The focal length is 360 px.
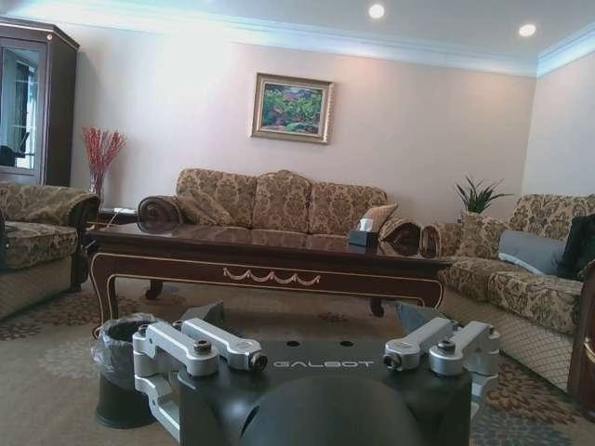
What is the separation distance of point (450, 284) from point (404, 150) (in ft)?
6.237

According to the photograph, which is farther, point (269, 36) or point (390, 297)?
point (269, 36)

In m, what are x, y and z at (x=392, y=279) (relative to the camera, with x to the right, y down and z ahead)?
(0.478, 0.260, 1.747)

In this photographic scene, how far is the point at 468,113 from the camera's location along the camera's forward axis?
3.867m

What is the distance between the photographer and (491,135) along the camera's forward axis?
12.780 feet

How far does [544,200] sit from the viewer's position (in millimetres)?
2547

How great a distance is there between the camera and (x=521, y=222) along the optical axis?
8.699 ft

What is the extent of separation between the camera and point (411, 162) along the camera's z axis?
12.646ft

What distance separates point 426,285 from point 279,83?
8.999ft

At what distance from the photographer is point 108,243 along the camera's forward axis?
5.409 ft

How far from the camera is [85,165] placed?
367.6 cm

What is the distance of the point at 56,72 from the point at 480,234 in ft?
12.569

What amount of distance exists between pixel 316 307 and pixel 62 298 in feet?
5.306

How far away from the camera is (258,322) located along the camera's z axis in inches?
83.38

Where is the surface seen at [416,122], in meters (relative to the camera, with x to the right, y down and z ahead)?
(1.308, -1.089, 3.836)

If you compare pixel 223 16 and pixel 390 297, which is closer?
pixel 390 297

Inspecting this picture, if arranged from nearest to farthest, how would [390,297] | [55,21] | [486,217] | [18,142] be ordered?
[390,297] < [486,217] < [18,142] < [55,21]

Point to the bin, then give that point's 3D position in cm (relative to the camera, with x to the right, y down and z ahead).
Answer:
[119,367], at (-51.3, 42.1, 106.6)
